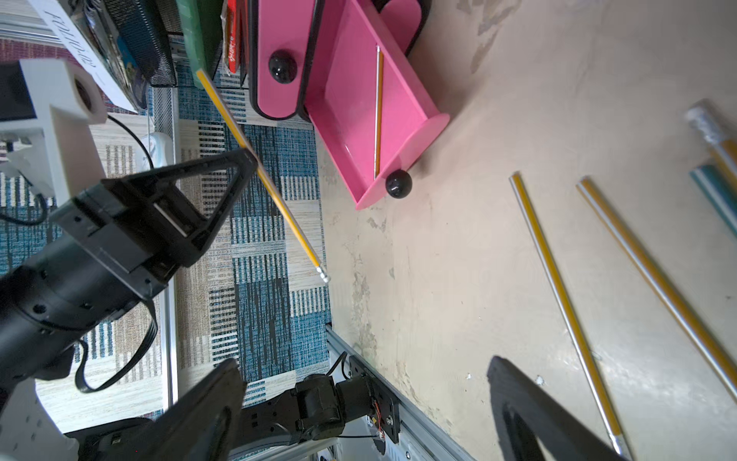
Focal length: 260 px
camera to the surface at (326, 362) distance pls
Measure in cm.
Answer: about 80.5cm
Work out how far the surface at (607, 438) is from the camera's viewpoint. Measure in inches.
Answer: about 6.7in
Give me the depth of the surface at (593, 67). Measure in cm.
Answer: about 16.2cm
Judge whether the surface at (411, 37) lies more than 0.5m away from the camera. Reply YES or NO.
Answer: NO
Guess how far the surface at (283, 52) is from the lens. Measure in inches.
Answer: about 11.2in
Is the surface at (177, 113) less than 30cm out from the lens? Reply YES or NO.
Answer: NO
